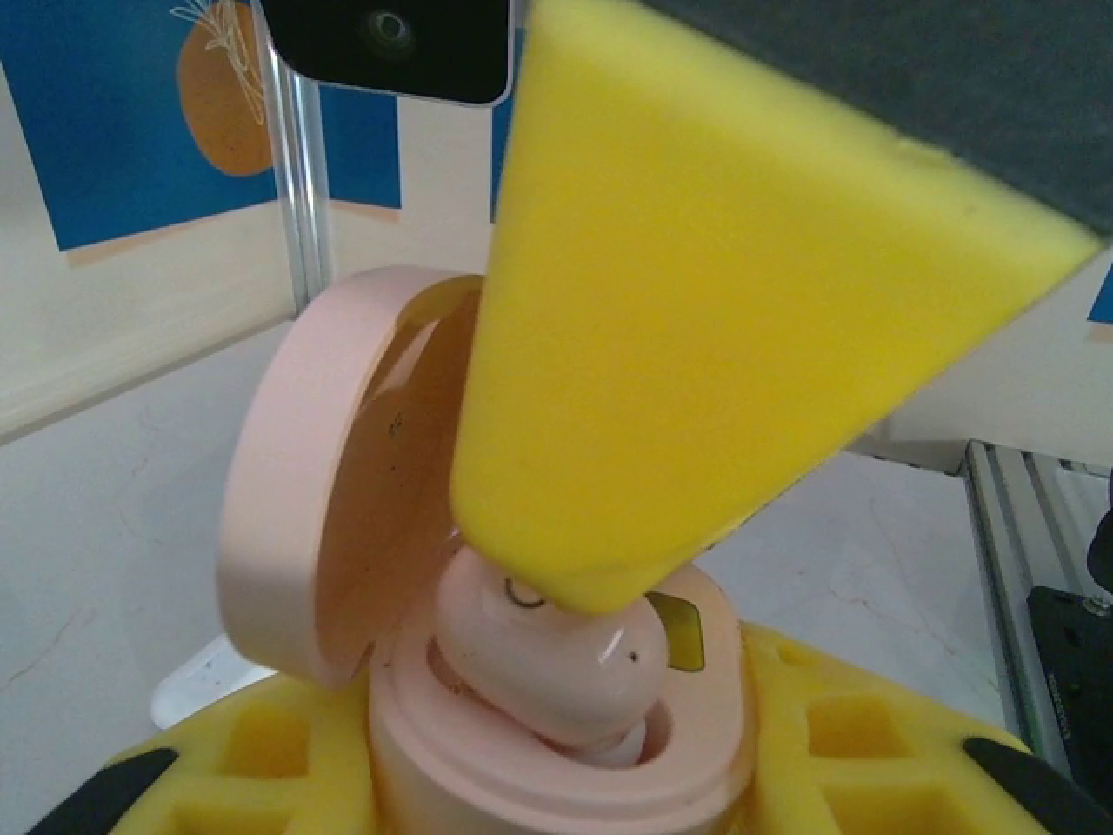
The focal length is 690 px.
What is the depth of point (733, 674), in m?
0.070
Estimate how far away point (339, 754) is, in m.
0.060
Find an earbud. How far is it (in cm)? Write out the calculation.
Pixel: (578, 677)
Edges: (435, 628), (657, 693)
Size in the image = sqrt((657 - 435)^2 + (693 - 628)^2) = 231 px
Real size ≈ 2.0 cm
Depth = focal length * real size / size in the image = 690 * 2.0 / 231 = 6.0 cm
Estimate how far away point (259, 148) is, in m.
0.731
